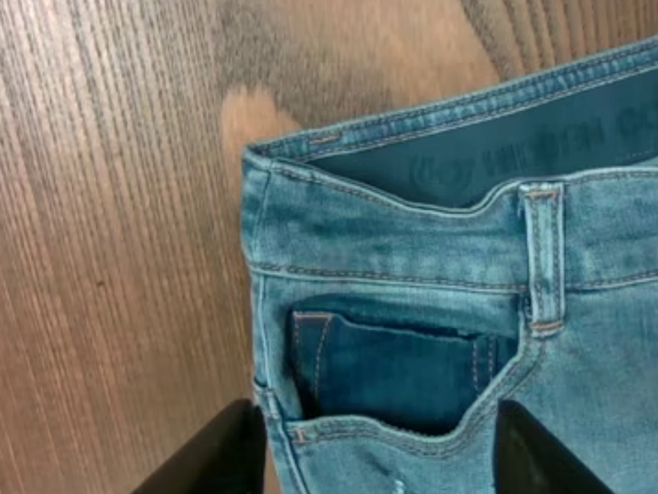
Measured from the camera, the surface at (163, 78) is 205 millimetres away.
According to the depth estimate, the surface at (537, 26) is 189 millimetres from the camera.
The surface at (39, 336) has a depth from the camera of 234 millimetres.
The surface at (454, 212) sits 185 millimetres from the camera.
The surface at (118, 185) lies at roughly 216 millimetres from the camera.
